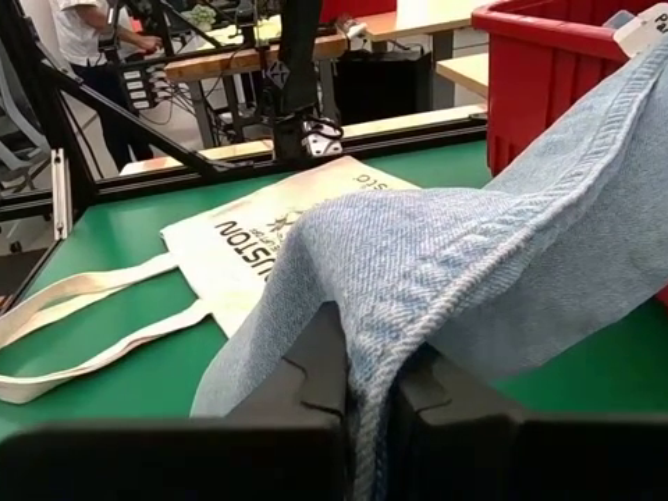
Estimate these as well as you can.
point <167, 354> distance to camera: 42.9 cm
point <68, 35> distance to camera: 231.5 cm
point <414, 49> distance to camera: 278.4 cm
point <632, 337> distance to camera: 39.1 cm
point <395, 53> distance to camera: 276.7 cm
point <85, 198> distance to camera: 75.4 cm
